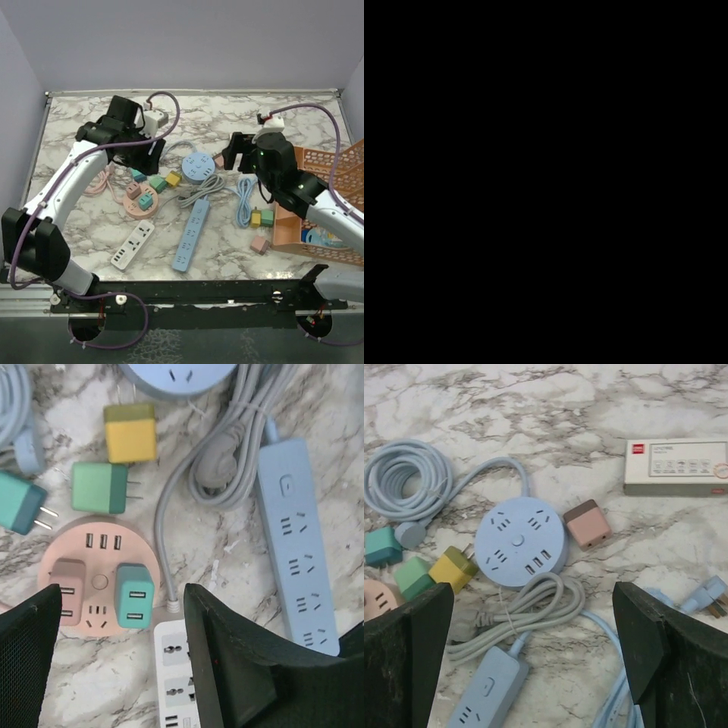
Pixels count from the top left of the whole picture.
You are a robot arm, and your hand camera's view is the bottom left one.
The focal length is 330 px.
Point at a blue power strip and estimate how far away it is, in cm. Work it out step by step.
Pixel: (299, 546)
Edge pixels: (267, 542), (321, 533)
Size in the image = √((321 − 267)² + (542 − 533)²) = 55 px
Real size ≈ 4.9 cm
Distance from the camera = focal length × real size / size in the image = 330 × 4.9 / 55 = 29.4 cm
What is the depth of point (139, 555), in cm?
28.9
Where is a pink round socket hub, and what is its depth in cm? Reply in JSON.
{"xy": [99, 543], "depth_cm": 28.2}
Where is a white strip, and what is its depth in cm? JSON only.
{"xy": [176, 667], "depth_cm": 32.3}
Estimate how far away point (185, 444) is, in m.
0.297
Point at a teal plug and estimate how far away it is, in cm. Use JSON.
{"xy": [134, 595], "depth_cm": 24.8}
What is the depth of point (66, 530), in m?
0.281
